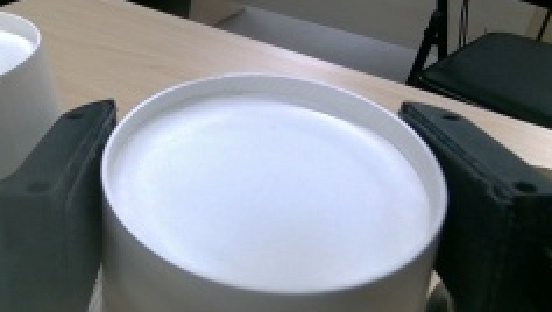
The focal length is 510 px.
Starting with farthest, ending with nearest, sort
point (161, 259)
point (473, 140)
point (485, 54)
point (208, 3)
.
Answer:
point (208, 3), point (485, 54), point (473, 140), point (161, 259)

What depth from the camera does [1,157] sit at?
124 millimetres

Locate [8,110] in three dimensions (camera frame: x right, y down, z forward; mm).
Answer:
(-69, -11, 122)

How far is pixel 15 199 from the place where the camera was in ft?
0.208

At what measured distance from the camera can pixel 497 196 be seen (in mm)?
76

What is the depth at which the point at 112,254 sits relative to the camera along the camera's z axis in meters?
0.075

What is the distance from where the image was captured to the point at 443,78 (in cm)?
99.4

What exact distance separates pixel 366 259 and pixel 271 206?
16 millimetres

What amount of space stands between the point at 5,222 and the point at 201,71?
1.287 feet

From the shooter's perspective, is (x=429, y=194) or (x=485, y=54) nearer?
(x=429, y=194)

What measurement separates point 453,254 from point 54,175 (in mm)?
63

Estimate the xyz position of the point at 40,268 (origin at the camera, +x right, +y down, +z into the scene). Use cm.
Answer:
(-3.2, 1.6, 6.8)

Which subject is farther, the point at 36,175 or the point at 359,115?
the point at 359,115

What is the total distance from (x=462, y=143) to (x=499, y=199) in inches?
0.63

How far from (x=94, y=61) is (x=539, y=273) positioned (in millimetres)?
428

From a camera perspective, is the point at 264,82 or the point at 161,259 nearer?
the point at 161,259

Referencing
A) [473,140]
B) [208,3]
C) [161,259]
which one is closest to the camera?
[161,259]

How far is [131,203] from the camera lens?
0.076 m

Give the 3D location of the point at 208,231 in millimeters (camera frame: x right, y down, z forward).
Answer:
(-10, 11, 74)

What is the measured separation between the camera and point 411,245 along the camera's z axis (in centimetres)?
7.7

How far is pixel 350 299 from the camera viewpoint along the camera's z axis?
6.7cm

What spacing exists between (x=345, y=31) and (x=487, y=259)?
5.219 ft

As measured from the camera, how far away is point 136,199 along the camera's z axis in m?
0.077
